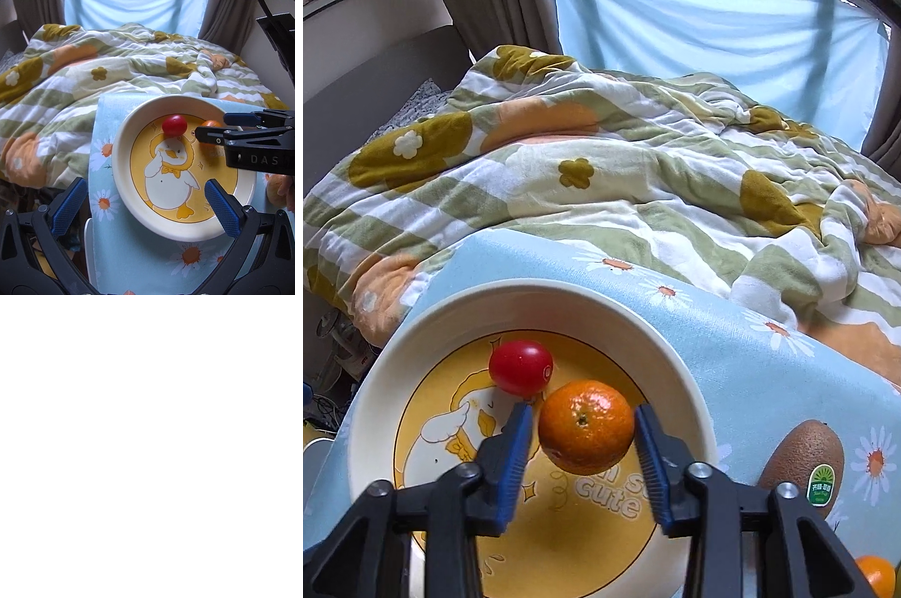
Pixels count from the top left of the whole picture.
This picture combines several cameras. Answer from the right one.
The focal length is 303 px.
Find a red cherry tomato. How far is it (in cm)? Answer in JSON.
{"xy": [521, 367], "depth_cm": 15.0}
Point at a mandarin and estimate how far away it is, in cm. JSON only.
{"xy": [586, 425], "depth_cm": 9.6}
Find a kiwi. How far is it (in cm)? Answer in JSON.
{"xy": [804, 464], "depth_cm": 10.5}
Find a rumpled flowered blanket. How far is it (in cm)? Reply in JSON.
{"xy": [630, 172], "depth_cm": 47.5}
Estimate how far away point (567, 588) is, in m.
0.116
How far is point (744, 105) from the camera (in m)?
0.596
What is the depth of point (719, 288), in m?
0.369
